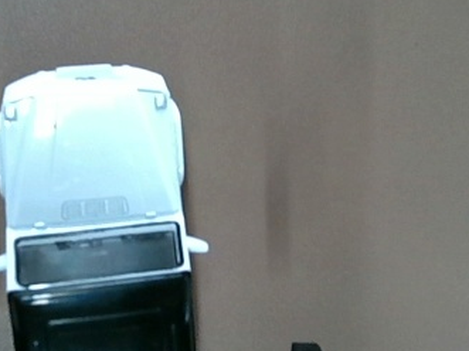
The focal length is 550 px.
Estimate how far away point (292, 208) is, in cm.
18.6
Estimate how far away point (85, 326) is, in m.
0.129
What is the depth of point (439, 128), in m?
0.191
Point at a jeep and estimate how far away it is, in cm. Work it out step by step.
Position in the image: (92, 271)
Opposite edges: (6, 273), (190, 273)
Apparent size = 190 - 6 = 184 px
Physical size: about 4.4 cm
Depth = focal length * physical size / apparent size = 550 * 4.4 / 184 = 13.2 cm
